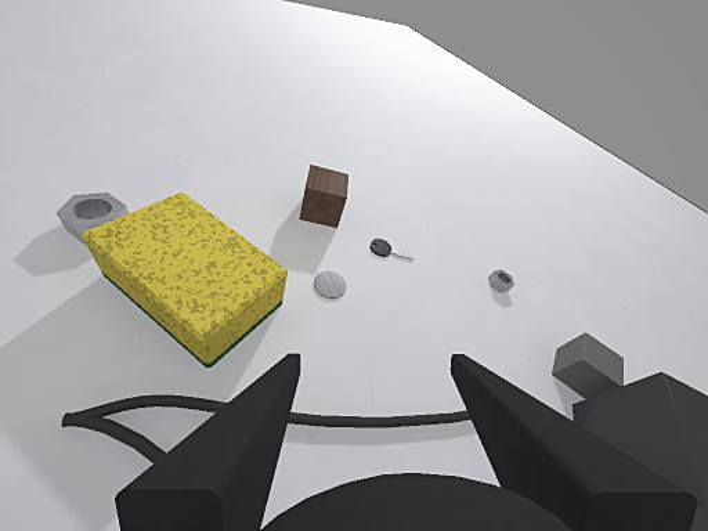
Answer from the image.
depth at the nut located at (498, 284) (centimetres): 28.0
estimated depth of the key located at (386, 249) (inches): 10.9
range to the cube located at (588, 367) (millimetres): 217
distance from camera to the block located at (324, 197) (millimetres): 254
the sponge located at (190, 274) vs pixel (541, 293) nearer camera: sponge located at (190, 274)
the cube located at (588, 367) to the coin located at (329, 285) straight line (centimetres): 19.7
